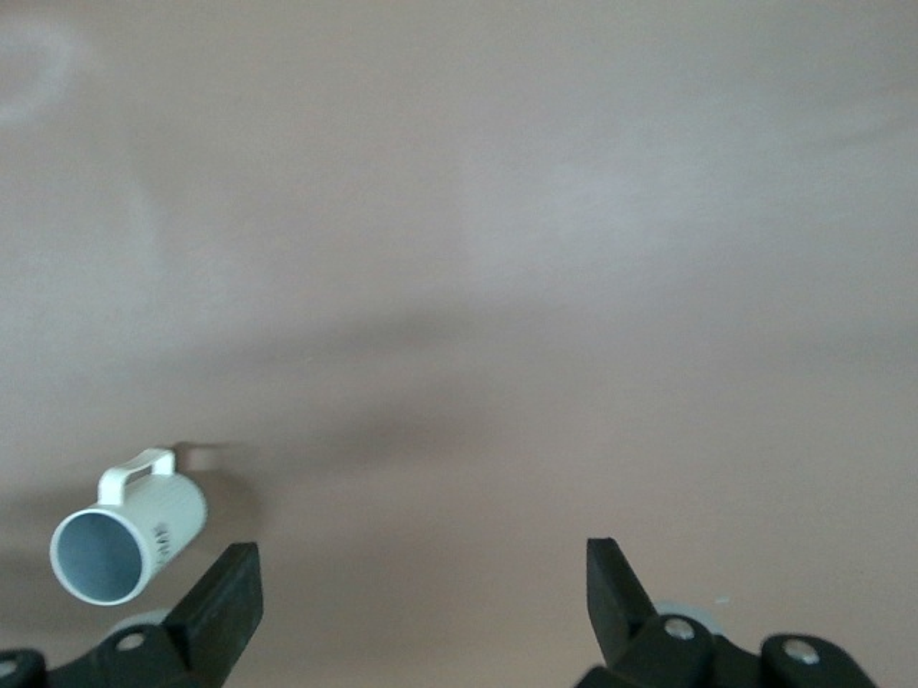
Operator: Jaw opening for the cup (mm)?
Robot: 78 mm
